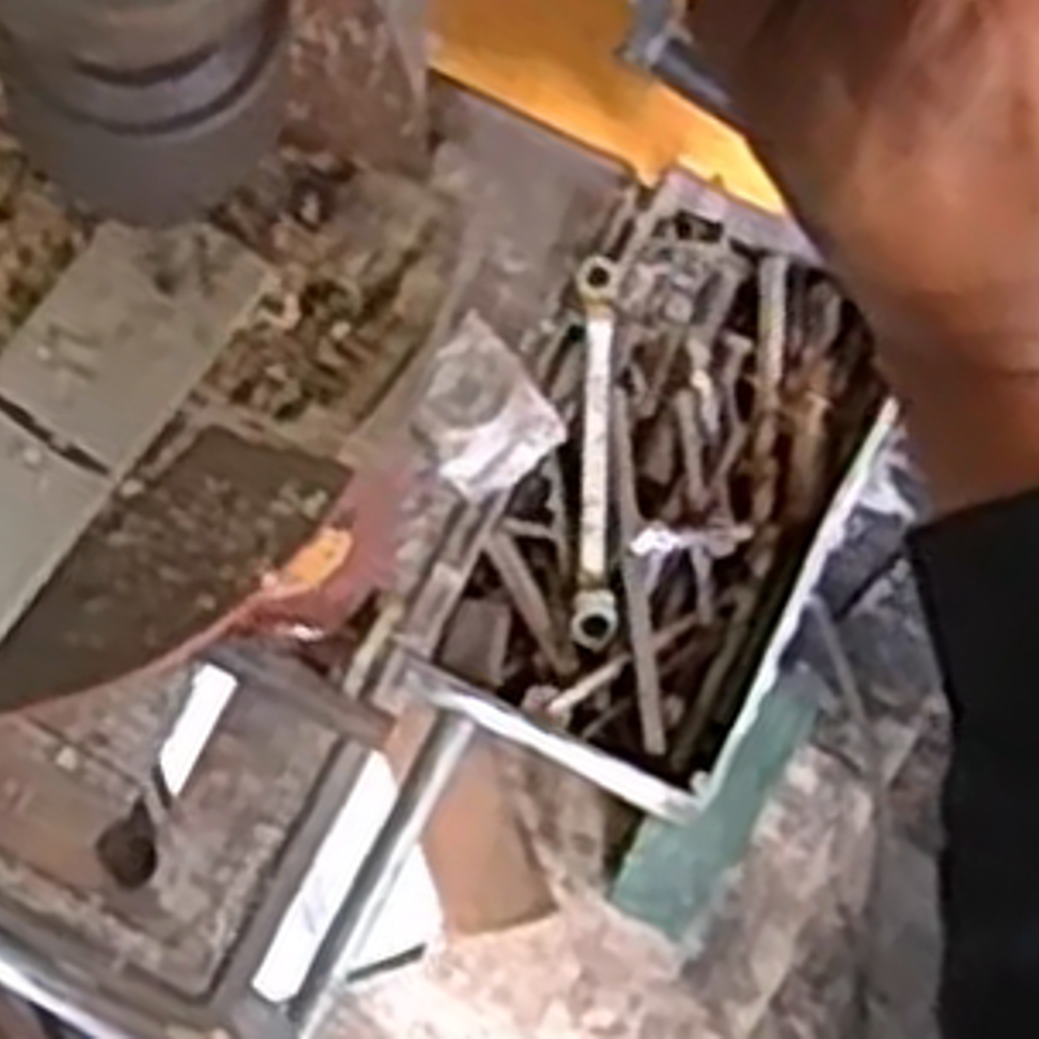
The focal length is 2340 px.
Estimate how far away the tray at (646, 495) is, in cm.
98.8
